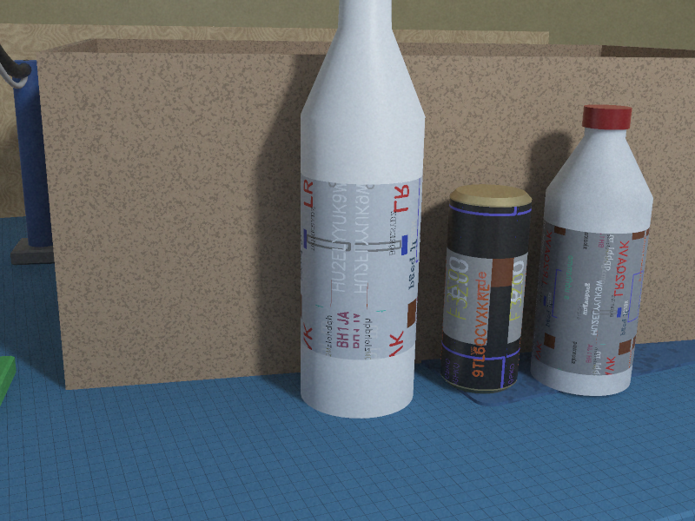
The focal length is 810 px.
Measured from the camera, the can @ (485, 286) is 51.8 centimeters away.
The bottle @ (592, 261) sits 51.8 centimeters from the camera.
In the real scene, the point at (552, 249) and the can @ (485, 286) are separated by 5.6 centimeters, point to point.
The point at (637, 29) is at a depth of 351.9 centimeters.
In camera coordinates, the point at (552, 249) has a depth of 53.4 centimeters.
